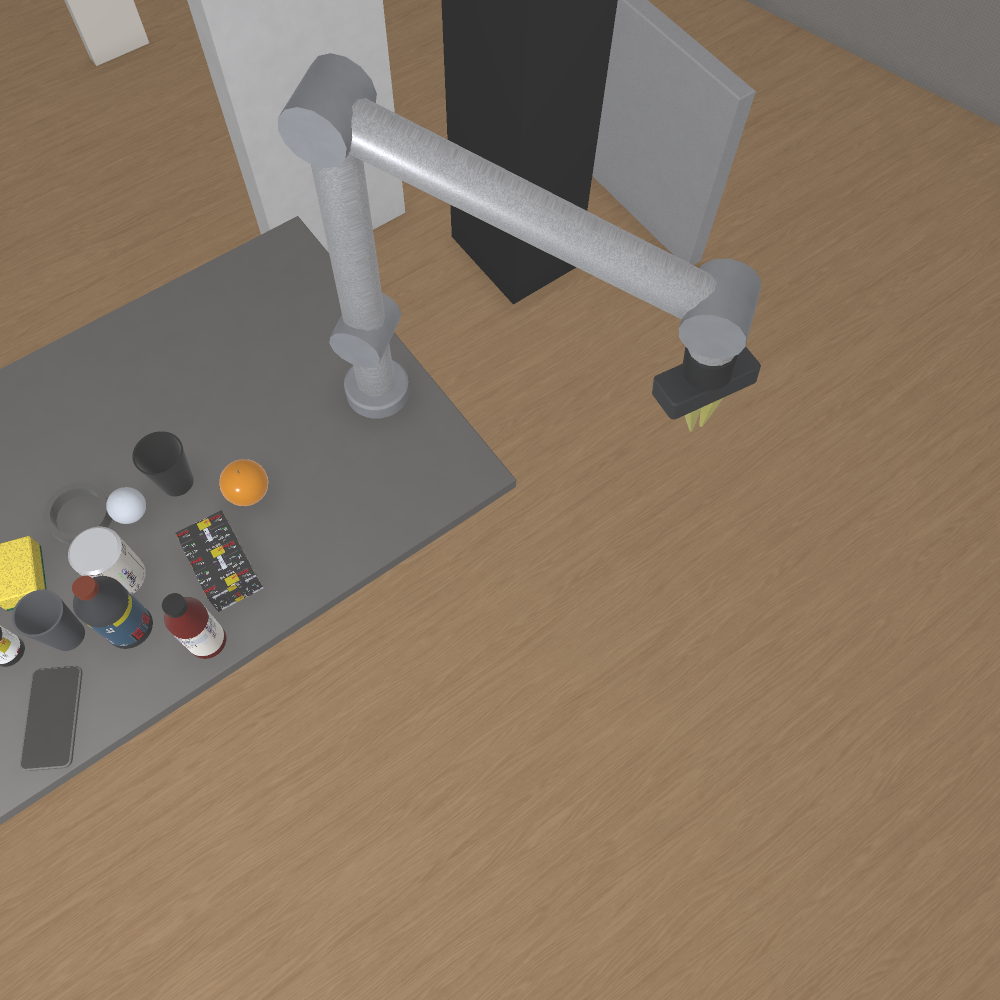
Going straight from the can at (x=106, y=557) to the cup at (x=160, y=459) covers 21 cm.
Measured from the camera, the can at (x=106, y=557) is 128 cm away.
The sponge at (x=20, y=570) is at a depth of 134 cm.
